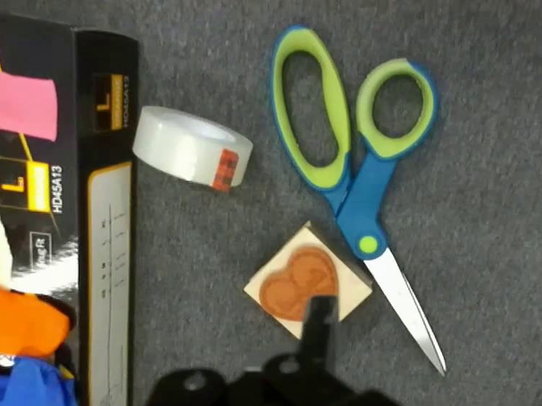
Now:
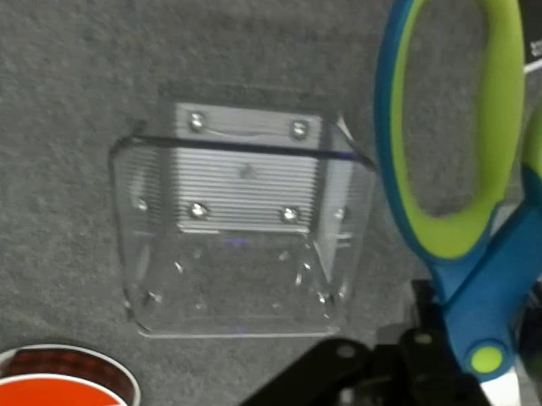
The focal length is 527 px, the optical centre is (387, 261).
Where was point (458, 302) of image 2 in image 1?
moved
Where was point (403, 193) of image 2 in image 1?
moved
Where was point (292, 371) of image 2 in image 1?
on the gripper
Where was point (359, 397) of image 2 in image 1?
on the gripper
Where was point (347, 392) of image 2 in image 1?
on the gripper
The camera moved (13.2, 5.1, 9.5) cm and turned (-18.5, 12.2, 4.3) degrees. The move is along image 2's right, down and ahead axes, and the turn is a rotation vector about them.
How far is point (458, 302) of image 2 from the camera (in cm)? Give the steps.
Same point in image 1: it moved, so can't triangulate
Estimated depth ~ 15.1 cm
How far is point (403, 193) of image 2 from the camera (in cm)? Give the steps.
Same point in image 1: it moved, so can't triangulate
Estimated depth ~ 13.8 cm
